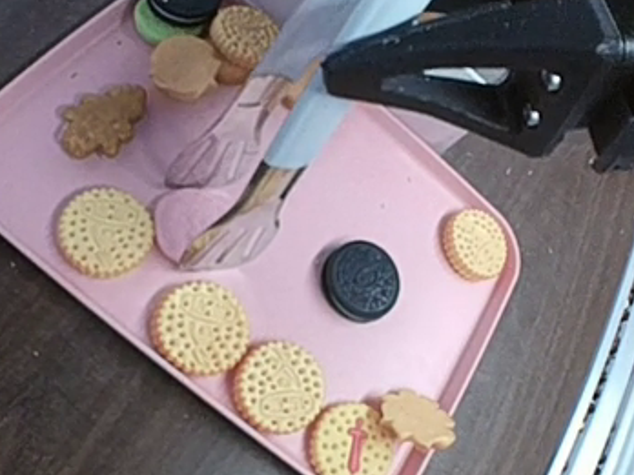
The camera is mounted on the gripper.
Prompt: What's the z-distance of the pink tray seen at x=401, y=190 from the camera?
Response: 15.3 inches.

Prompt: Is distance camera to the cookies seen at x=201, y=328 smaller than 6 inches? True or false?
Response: False.

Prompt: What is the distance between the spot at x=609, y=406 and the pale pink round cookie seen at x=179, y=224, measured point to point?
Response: 13.1 inches.

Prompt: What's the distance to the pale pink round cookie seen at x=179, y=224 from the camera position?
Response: 12.3 inches.

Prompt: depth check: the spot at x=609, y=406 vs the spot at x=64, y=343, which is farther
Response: The spot at x=609, y=406.

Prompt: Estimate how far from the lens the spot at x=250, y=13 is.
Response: 14.6 inches.

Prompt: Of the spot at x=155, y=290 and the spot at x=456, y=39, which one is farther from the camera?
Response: The spot at x=155, y=290.

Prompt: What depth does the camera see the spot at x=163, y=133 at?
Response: 13.1 inches.

